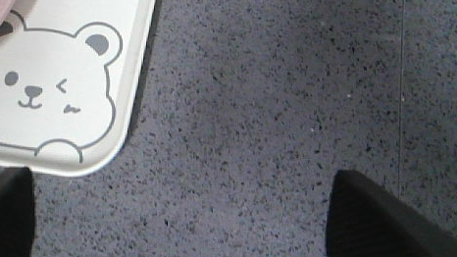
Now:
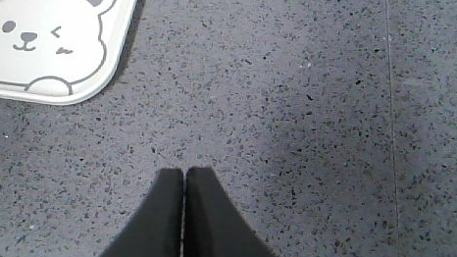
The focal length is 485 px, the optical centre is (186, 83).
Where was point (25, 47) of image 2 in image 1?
[30, 104]
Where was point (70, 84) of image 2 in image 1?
[80, 149]
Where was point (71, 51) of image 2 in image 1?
[78, 109]
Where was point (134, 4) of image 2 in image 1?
[142, 52]
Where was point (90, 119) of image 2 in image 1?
[102, 187]
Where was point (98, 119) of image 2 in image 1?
[110, 187]
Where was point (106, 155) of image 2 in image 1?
[120, 227]
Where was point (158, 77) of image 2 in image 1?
[169, 139]
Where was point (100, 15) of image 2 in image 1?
[106, 65]
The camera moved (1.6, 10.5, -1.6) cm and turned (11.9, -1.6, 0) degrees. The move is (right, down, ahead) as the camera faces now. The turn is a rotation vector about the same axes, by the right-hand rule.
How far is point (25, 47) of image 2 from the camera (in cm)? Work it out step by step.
In image 1: (30, 104)
Lens distortion: small
Corrected for the turn = (30, 104) rotated by (-11.9, 1.6, 0) degrees = (40, 207)
Disparity in y = 207 − 47 = 160 px
Pixels from centre = 207 − 83 = 124 px
Depth = (focal length × move down − pixels from centre × move ahead) ÷ disparity = (485 × 10.5 − 124 × (-1.6)) ÷ 160 = (5092.5 − (-198.4)) ÷ 160 = 5290.9 ÷ 160 = 33.1 cm
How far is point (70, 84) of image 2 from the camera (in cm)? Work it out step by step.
In image 1: (80, 149)
Lens distortion: small
Corrected for the turn = (80, 149) rotated by (-11.9, 1.6, 0) degrees = (89, 255)
Disparity in y = 255 − 84 = 171 px
Pixels from centre = 255 − 83 = 172 px
Depth = (focal length × move down − pixels from centre × move ahead) ÷ disparity = (485 × 10.5 − 172 × (-1.6)) ÷ 171 = (5092.5 − (-275.2)) ÷ 171 = 5367.7 ÷ 171 = 31.4 cm
